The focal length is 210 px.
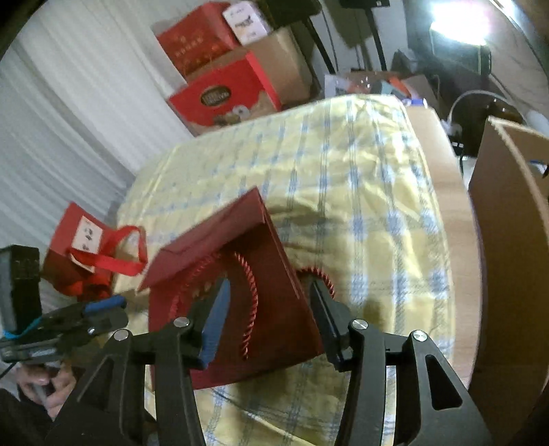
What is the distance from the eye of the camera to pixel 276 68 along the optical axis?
1.702ft

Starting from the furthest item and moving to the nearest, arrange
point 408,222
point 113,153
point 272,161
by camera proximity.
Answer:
point 113,153
point 272,161
point 408,222

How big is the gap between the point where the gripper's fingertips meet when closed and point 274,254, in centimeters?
2.0

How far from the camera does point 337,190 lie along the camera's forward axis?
170 millimetres

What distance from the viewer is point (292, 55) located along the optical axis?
48.8 centimetres

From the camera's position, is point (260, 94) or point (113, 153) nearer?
point (113, 153)

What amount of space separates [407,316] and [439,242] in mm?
57

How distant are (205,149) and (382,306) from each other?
1.081 ft

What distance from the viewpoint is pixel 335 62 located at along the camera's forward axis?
2.325 ft

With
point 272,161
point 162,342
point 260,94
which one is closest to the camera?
point 162,342

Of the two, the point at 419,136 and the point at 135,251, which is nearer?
the point at 419,136

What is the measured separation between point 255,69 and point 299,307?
1.995 feet

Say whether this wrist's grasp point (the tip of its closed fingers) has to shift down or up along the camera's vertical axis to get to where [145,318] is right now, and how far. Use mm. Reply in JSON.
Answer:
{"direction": "down", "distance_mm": 67}

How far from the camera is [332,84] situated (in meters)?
0.502

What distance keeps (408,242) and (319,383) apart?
10.9 cm

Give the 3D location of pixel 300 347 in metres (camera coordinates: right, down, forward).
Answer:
(0.017, 0.066, 0.102)

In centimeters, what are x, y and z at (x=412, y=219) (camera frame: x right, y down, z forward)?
(10.5, -0.5, 12.9)

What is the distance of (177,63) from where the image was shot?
52.3 cm

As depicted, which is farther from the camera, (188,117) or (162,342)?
(188,117)

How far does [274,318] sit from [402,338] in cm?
7.2

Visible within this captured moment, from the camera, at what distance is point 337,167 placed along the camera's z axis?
0.601 ft

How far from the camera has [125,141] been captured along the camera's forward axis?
453 millimetres

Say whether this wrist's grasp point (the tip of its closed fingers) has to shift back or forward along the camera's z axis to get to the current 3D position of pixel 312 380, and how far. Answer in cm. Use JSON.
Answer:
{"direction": "back", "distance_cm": 2.8}

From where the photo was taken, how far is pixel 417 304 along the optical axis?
3.95 inches

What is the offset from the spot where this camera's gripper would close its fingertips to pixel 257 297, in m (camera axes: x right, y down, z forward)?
(-0.008, 0.007, -0.004)

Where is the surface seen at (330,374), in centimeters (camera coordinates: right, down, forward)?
(3.7, 8.9, 10.0)
